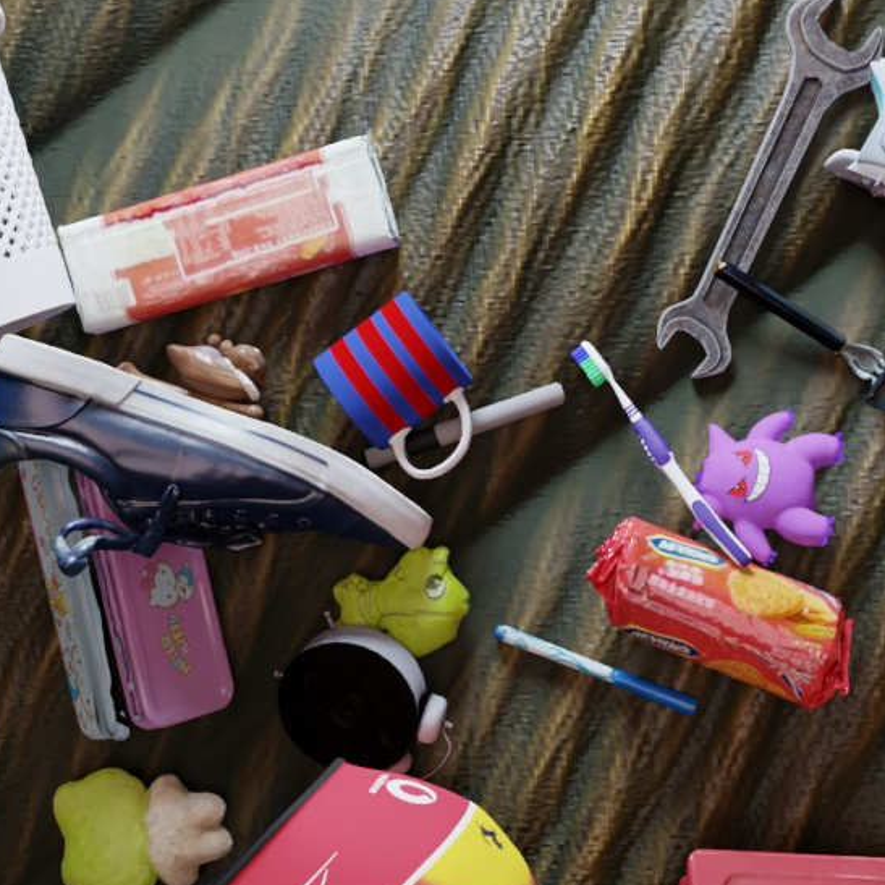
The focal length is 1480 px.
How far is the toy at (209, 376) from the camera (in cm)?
100.0
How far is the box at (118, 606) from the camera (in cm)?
100.5
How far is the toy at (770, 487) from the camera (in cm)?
96.1
